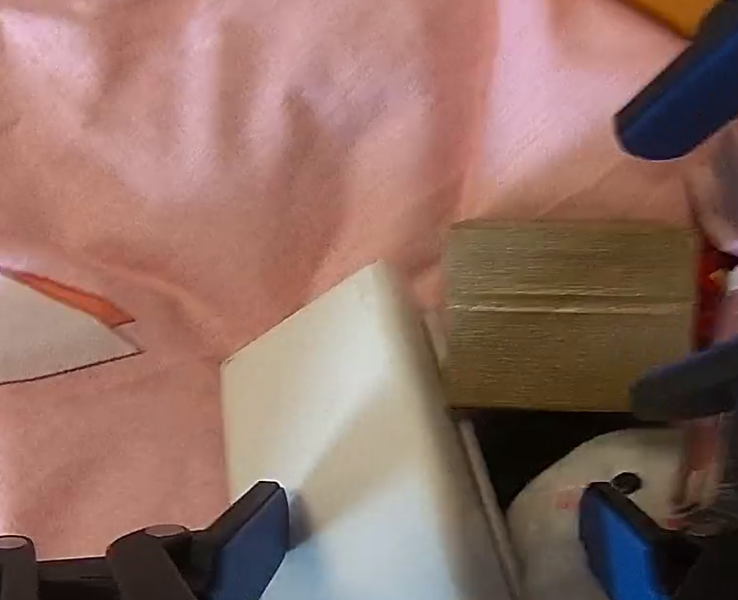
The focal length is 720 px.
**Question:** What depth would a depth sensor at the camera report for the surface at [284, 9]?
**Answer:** 20.8 centimetres

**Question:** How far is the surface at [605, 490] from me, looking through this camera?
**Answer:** 13.1 centimetres

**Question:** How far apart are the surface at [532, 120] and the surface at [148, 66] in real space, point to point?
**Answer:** 11.6 centimetres

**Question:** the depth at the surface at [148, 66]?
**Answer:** 20.6 centimetres

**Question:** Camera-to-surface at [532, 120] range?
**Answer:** 20.3 centimetres

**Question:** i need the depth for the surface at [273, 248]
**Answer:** 20.2 centimetres

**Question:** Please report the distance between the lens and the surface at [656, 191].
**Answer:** 18.7 centimetres

